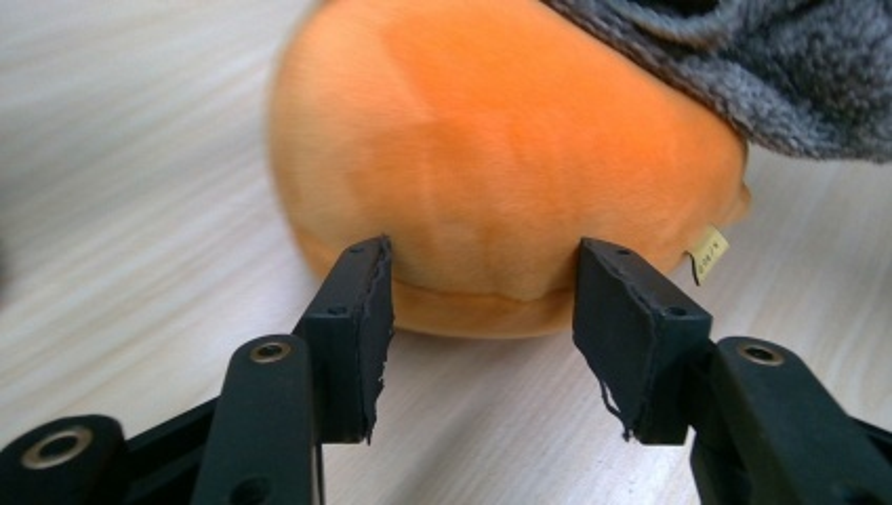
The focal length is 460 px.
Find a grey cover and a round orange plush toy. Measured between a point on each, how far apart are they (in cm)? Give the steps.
Grey cover: at (781, 62), depth ~ 12.3 cm
Round orange plush toy: at (478, 139), depth ~ 11.1 cm
Gap across the image ~ 8.7 cm
Depth gap = 12.3 - 11.1 = 1.2 cm
Straight-line distance = sqrt(gap across the image**2 + depth gap**2) = sqrt(8.7**2 + 1.2**2) = 8.8 cm
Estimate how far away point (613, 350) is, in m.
0.086
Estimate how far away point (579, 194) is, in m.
0.099
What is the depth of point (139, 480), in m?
0.058
